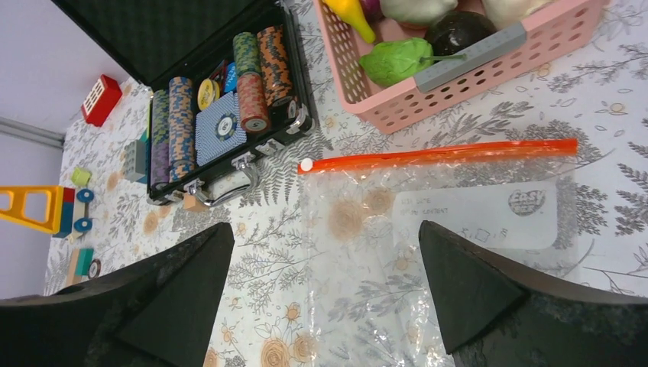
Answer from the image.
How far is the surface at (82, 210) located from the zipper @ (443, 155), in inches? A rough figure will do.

My estimate is 28in.

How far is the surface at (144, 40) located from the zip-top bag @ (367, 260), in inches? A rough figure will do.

My estimate is 19in.

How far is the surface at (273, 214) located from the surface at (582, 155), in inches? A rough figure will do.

My estimate is 12in.

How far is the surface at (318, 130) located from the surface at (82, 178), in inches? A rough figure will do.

My estimate is 23in.

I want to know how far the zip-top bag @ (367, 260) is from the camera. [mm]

Roughly 335mm.

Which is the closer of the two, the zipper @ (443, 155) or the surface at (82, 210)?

Looks like the zipper @ (443, 155).

